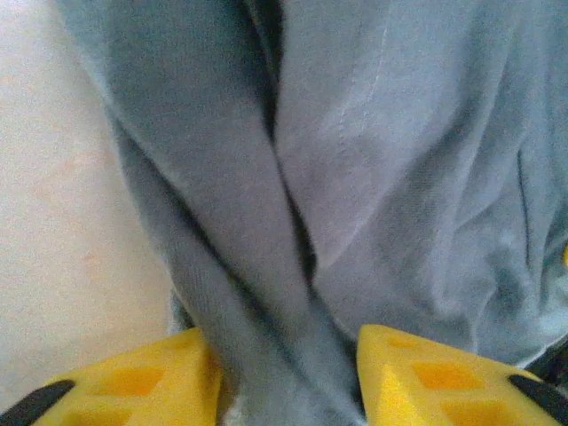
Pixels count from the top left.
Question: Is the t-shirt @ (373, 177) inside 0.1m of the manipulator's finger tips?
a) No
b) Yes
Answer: b)

